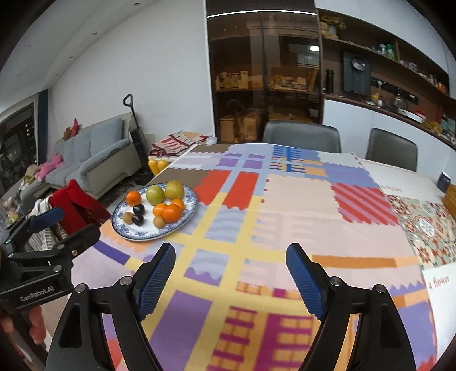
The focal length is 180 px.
Which side, left or right, should the arm veer to avoid clipping the plate at pixel 148,232?
Answer: right
If an object at the centre and the plate at pixel 148,232 were listed from left to right, would the plate at pixel 148,232 be listed before or after the centre object?
Answer: before
